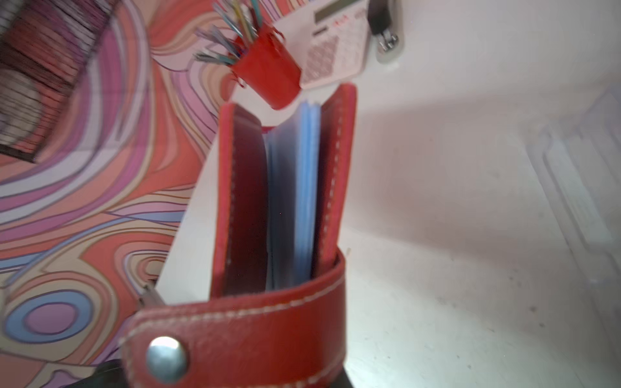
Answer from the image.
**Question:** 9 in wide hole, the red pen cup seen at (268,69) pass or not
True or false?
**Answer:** True

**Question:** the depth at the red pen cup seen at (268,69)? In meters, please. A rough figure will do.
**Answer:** ~0.37 m

